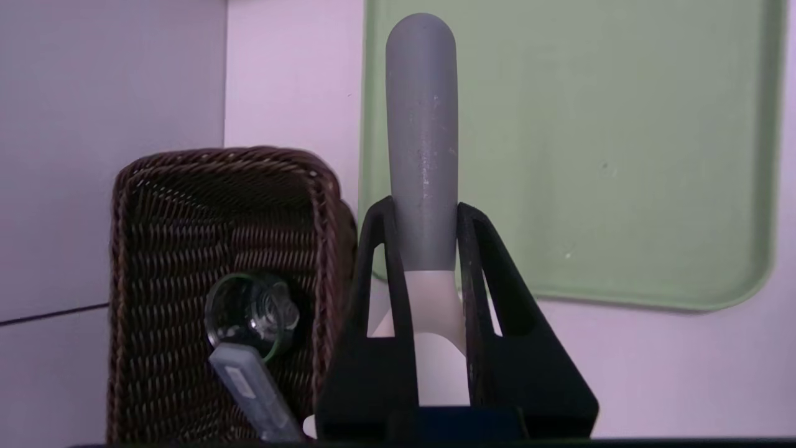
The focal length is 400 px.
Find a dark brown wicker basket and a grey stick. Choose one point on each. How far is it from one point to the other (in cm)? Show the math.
Dark brown wicker basket: pixel (225, 210), depth ≈ 37.2 cm
Grey stick: pixel (421, 44), depth ≈ 16.3 cm
Difference in the image plane ≈ 18.0 cm
Depth difference = 37.2 − 16.3 = 20.9 cm
Distance = √(difference in the image plane² + depth difference²) = √(18.0² + 20.9²) = 27.6 cm
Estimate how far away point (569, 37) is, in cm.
27.2
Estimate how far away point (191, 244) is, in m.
0.356
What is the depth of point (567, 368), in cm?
9.8
